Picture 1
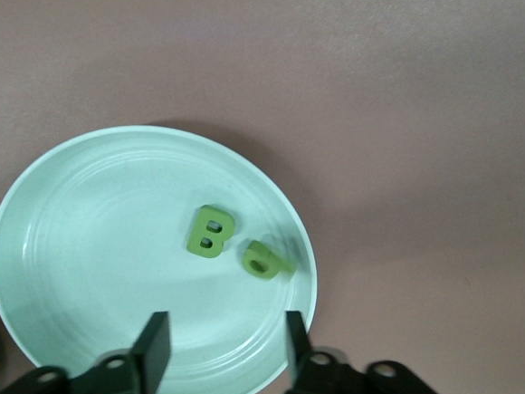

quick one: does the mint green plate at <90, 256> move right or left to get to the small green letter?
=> Right.
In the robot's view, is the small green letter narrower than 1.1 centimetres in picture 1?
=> Nope.
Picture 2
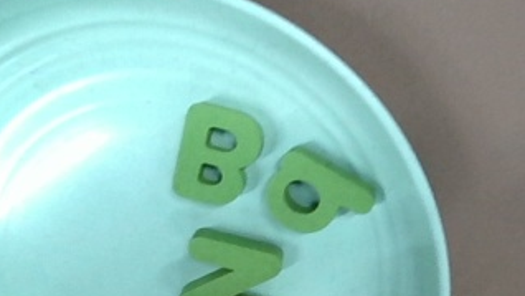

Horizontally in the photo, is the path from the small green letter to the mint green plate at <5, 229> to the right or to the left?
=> Left.
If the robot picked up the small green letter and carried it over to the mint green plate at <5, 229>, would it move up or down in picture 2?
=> Down.
